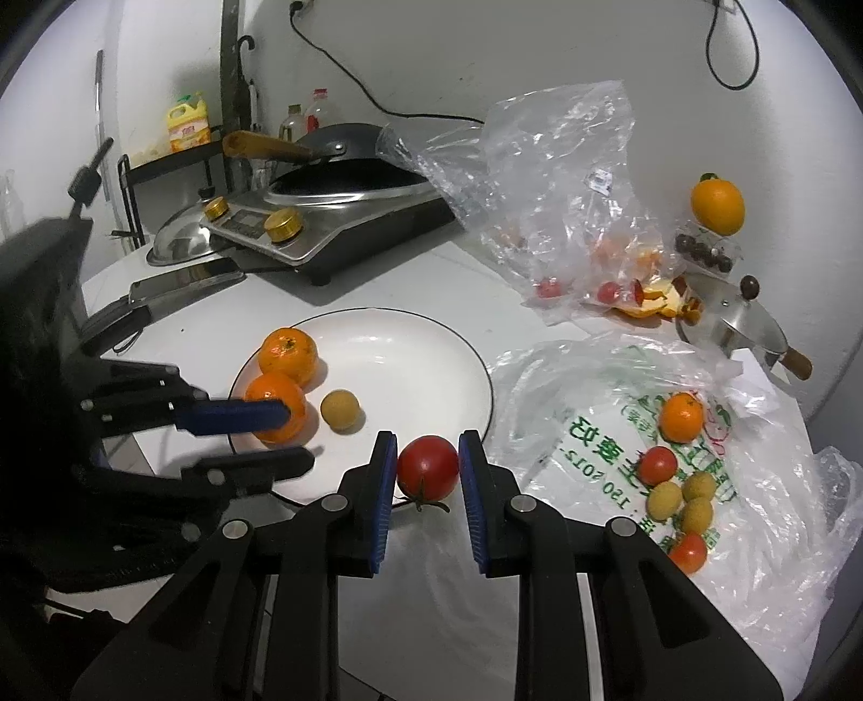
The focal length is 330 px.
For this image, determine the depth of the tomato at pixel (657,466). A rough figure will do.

Somewhere near 17cm.

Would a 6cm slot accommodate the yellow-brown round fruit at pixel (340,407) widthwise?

yes

